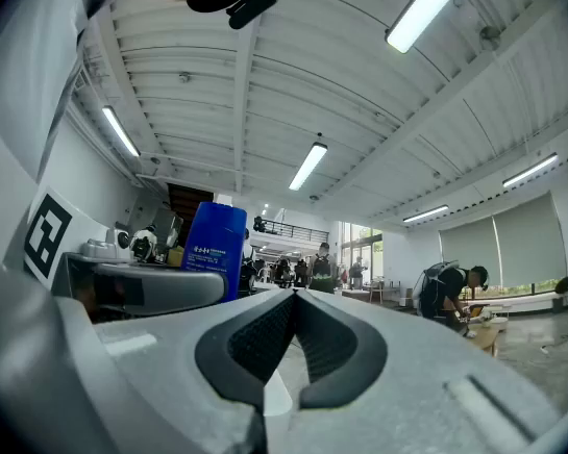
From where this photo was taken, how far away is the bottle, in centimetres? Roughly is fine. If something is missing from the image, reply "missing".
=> 13cm
